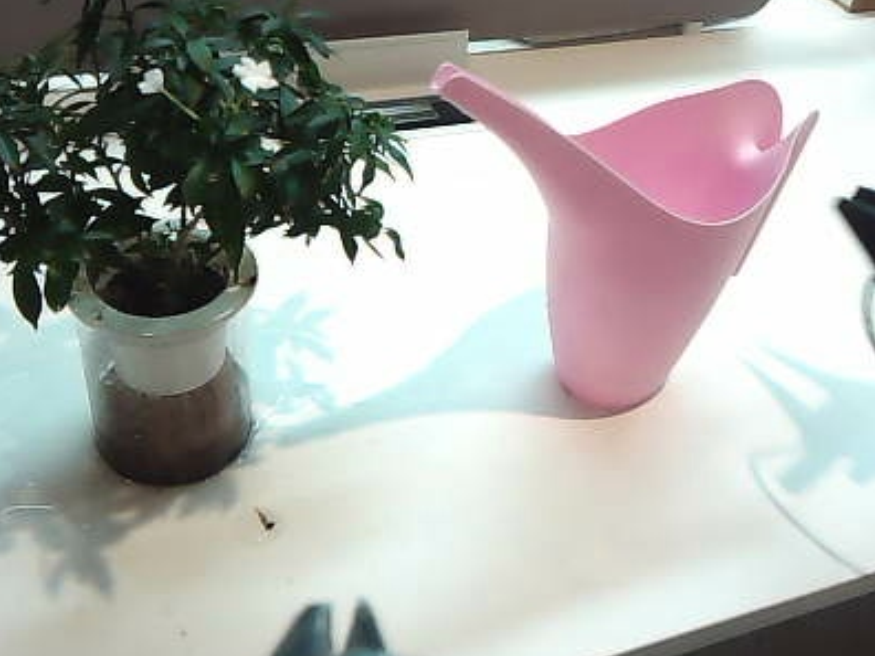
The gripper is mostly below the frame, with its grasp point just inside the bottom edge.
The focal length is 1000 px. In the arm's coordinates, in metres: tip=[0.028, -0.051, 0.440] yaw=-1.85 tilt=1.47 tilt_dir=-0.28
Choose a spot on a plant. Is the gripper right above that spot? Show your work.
Plant: pixel (164, 175)
Spot straight below the gripper: below the image
Offset right in the image: about -0.116 m
Offset up in the image: about 0.355 m
Image right, in the arm's axes = (cos(yaw), sin(yaw)) = (cos(-1.85), sin(-1.85)) = (-0.276, -0.961)
Image up, in the arm's axes = (-sin(yaw), cos(yaw)) = (0.961, -0.276)
Move = offset right * image right + offset up * image up = -0.116 * (-0.276, -0.961) + 0.355 * (0.961, -0.276) = (0.373, 0.013) m
New position = tip + move = (0.028, -0.051) + (0.373, 0.013) = (0.401, -0.038) m
Distance to move = sqrt(0.373^2 + 0.013^2) = 0.373 m
Lined up (within 0.02 m)? 0.373 >= 0.02, so no
